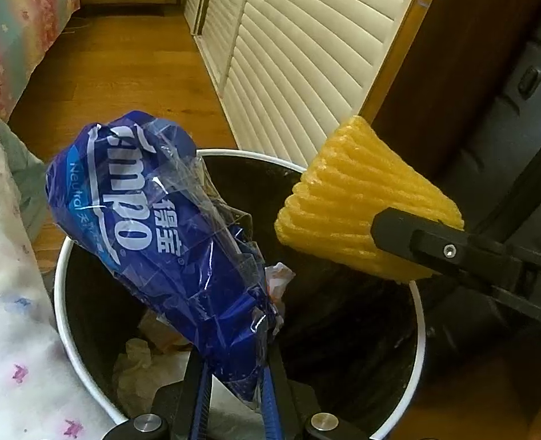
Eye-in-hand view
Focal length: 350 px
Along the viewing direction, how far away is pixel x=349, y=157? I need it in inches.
5.8 in.
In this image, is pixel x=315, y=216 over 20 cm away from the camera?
No.
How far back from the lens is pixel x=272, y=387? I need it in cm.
8.6 cm.
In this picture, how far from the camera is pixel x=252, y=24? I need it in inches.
36.8 in.
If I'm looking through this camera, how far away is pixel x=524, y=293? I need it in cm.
8.1 cm.
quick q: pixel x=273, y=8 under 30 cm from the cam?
No.
